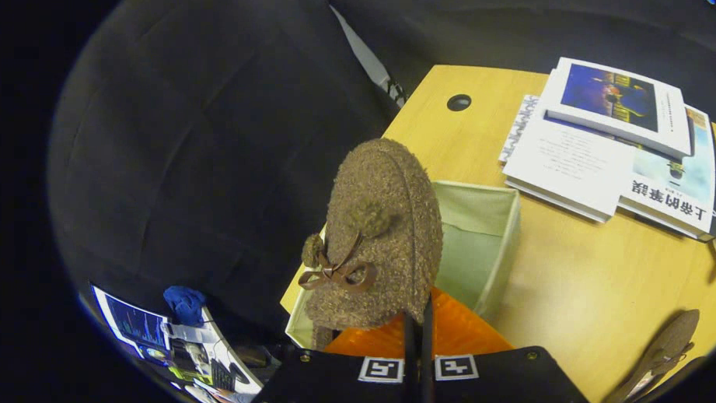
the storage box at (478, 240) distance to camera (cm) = 35.2
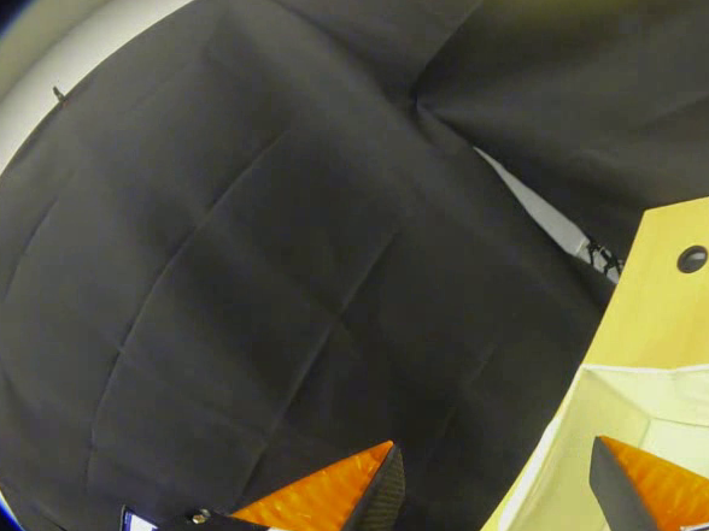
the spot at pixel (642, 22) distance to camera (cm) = 35.9
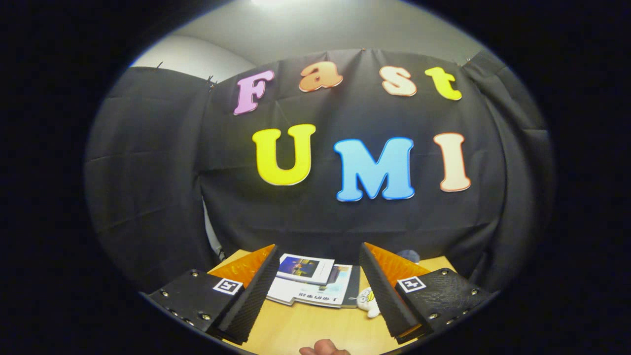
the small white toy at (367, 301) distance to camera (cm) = 36.2
